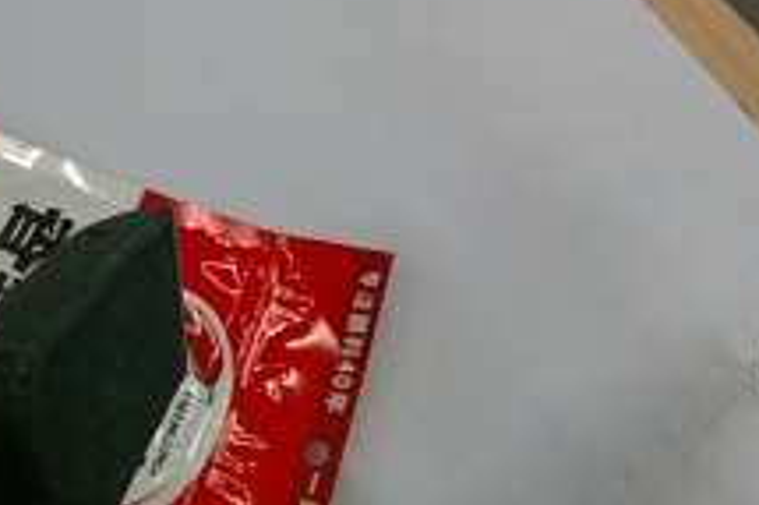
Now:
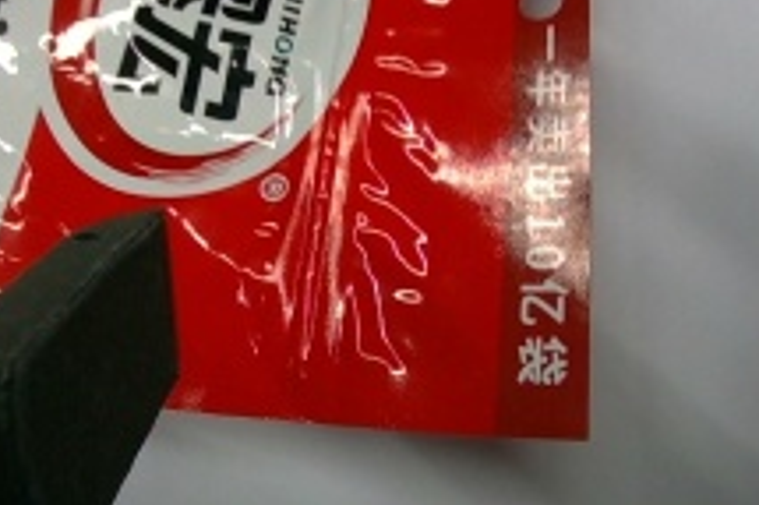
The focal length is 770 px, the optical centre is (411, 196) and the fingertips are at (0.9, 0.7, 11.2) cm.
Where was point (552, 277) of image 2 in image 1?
out of view
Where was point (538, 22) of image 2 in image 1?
[310, 468]
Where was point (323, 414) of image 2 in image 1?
out of view
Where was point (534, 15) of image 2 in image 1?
[310, 462]
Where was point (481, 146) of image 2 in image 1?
out of view
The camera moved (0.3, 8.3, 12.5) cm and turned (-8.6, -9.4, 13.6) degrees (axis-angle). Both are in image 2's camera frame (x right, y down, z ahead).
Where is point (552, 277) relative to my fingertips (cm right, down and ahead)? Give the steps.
Match in image 1: out of view, so can't triangulate
Depth ≈ 12.0 cm
Right of the camera = (x − centre x) × depth ÷ focal length = (552 − 411) × 12.0 ÷ 770 = 2.2 cm
Down from the camera = (y − centre y) × depth ÷ focal length = (277 − 196) × 12.0 ÷ 770 = 1.3 cm
Offset = (right, down, depth) − fingertips = (2.2, 1.3, 12.0) − (0.9, 0.7, 11.2) = (1.3, 0.6, 0.8) cm
Would the fingertips close on that exact spot? maybe
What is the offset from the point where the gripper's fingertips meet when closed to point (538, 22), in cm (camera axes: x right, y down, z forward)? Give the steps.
Match in image 1: (310, 468)
Lens distortion: small
Corrected for the turn = (310, 468) rotated by (8.6, 9.4, -13.6) degrees = (488, 345)
Disparity in y = 345 − 22 = 323 px
Pixels from centre = 345 − 196 = 149 px
Depth = (focal length × move down − pixels from centre × move ahead) ÷ disparity = (770 × 8.3 − 149 × 12.5) ÷ 323 = (6391 − 1862.5) ÷ 323 = 4528.5 ÷ 323 = 14.0 cm
Right of the camera = (x − centre x) × depth ÷ focal length = (538 − 411) × 14.0 ÷ 770 = 2.3 cm
Down from the camera = (y − centre y) × depth ÷ focal length = (22 − 196) × 14.0 ÷ 770 = -3.2 cm
Offset = (right, down, depth) − fingertips = (2.3, -3.2, 14.0) − (0.9, 0.7, 11.2) = (1.4, -3.9, 2.8) cm
Would the fingertips close on that exact spot? no
